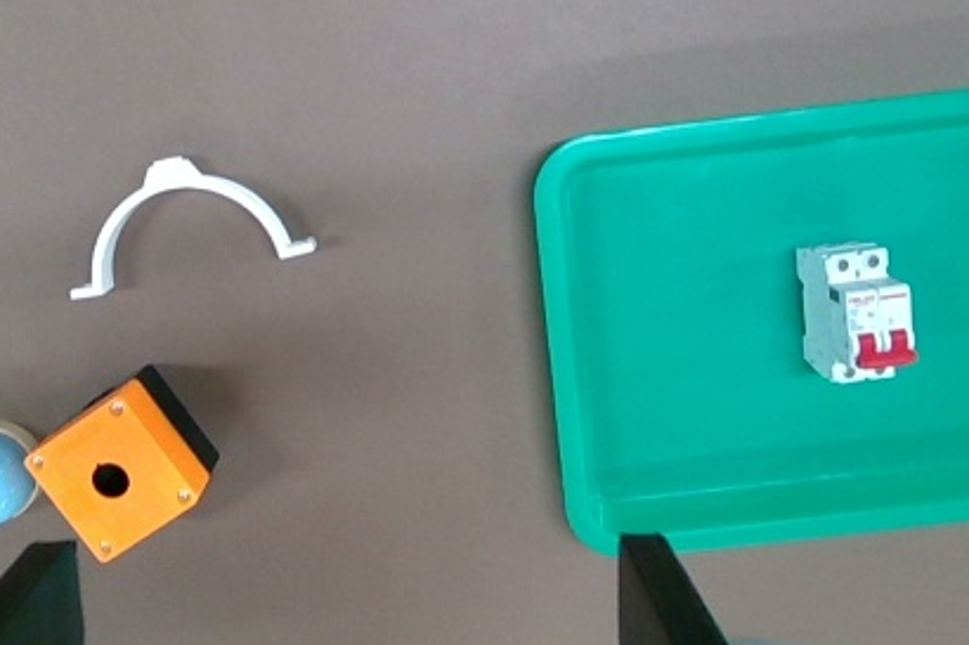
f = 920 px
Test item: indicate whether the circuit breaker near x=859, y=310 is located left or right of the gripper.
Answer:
right
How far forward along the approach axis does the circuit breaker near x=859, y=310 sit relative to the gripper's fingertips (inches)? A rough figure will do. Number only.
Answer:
13
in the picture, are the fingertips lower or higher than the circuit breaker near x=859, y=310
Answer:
lower
